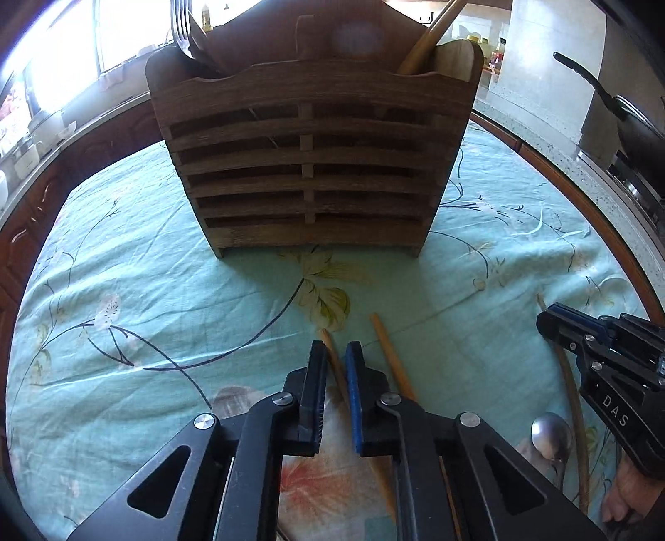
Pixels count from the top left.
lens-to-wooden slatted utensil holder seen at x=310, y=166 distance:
12 centimeters
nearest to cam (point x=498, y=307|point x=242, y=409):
point x=242, y=409
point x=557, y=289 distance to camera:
17 centimeters
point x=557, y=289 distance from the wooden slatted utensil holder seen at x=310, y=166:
23 centimeters
